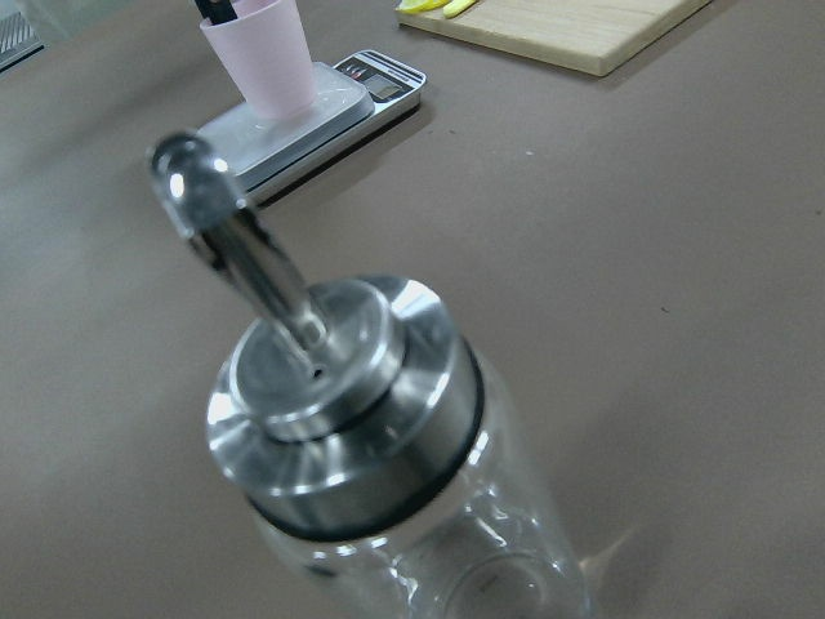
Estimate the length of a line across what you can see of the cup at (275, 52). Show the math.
Actual size ~ 6.5 cm
Opposite edges: (231, 76), (305, 37)
Size in the image = sqrt((305 - 231)**2 + (76 - 37)**2) = 84 px
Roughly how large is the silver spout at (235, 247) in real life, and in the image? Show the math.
Actual size ~ 4.0 cm
Opposite edges: (164, 139), (303, 350)
Size in the image = sqrt((303 - 164)**2 + (350 - 139)**2) = 253 px
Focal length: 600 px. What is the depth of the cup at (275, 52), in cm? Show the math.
Depth = focal length * actual size / size in the image = 600 * 6.5 / 84 = 46.4 cm
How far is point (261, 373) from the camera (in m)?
0.11
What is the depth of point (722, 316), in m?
0.28
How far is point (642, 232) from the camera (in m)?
0.33
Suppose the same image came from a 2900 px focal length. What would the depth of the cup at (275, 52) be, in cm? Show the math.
Depth = focal length * actual size / size in the image = 2900 * 6.5 / 84 = 224.4 cm
